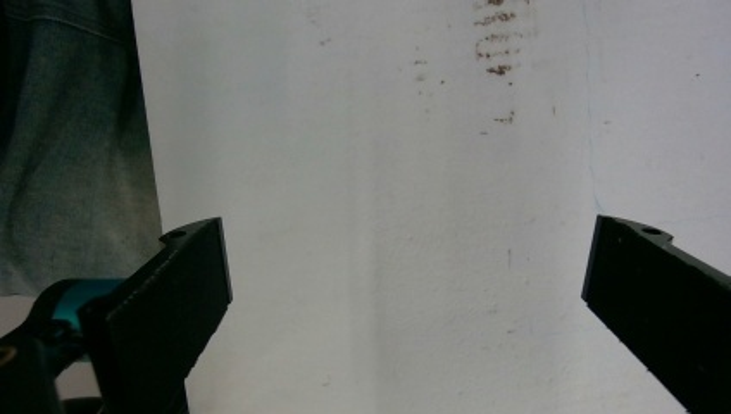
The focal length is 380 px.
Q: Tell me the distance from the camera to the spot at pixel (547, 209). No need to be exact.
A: approximately 0.26 meters
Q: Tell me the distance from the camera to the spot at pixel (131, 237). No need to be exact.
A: approximately 0.31 meters
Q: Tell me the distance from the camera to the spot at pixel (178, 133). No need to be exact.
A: approximately 0.25 meters
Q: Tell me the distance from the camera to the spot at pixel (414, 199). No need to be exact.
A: approximately 0.26 meters
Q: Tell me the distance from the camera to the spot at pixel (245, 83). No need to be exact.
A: approximately 0.25 meters
